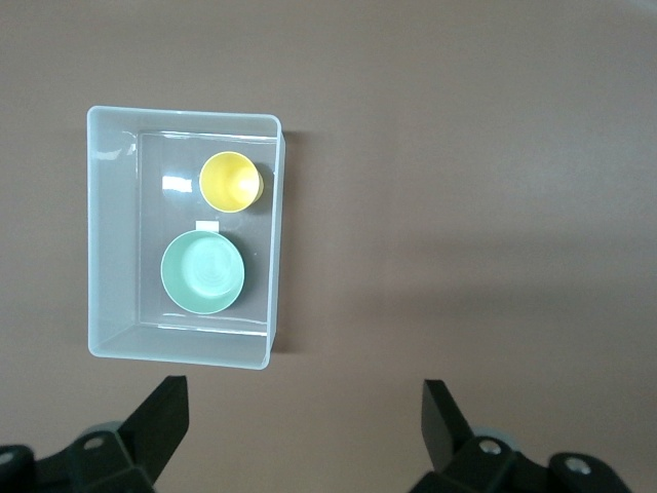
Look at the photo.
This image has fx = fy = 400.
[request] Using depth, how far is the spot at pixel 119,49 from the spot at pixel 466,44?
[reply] Roughly 50.0 cm
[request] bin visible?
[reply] Yes
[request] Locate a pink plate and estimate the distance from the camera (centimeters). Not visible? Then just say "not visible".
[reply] not visible
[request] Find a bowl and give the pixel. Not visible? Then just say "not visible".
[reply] 203,271
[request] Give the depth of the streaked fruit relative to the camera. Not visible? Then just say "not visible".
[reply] not visible
